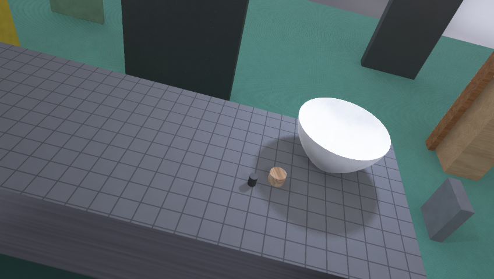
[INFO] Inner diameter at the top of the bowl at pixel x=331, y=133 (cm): 24.9
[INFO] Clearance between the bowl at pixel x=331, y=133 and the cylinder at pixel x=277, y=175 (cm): 7.7
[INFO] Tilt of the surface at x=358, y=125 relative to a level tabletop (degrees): 66
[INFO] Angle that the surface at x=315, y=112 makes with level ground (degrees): 67
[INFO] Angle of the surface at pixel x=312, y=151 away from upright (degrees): 23
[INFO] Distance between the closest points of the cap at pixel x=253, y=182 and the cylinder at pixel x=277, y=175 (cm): 3.6
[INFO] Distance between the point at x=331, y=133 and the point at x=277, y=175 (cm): 26.3
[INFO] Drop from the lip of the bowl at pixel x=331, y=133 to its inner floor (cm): 13.4
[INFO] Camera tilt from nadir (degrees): 49
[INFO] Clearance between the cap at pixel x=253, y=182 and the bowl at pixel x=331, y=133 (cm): 14.6
